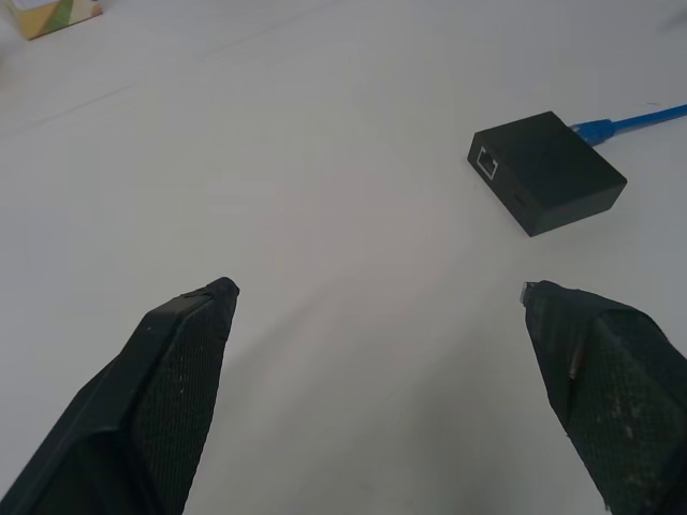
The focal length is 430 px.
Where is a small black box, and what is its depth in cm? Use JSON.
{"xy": [547, 176], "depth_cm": 19.2}
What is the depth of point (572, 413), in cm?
7.8
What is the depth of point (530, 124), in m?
0.214
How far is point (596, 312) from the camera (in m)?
0.073
